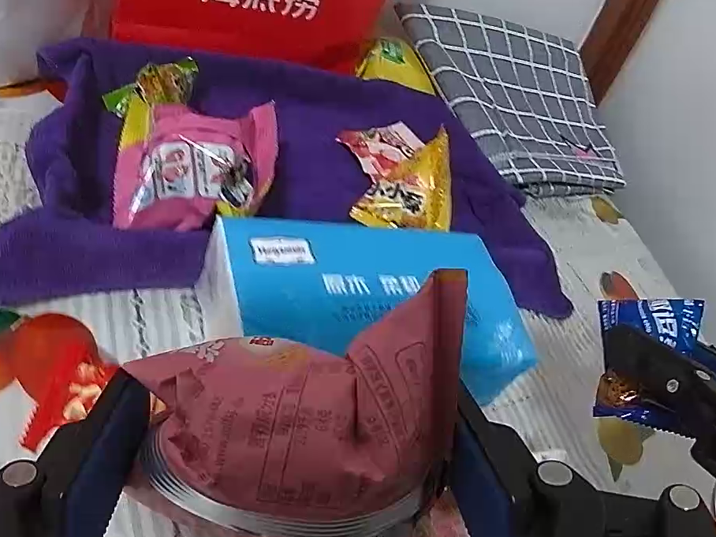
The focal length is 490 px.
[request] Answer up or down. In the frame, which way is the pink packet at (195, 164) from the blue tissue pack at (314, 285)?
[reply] Up.
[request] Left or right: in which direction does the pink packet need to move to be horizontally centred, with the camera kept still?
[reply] Right.
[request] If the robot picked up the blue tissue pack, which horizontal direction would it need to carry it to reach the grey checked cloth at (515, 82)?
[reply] Right.
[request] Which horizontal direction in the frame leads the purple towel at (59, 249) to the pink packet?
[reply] Right.
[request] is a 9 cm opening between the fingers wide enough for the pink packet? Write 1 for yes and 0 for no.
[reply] 1
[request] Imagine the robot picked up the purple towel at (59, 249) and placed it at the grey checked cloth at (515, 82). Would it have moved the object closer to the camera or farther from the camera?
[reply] Farther.
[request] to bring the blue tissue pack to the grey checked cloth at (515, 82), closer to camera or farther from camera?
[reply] Farther.
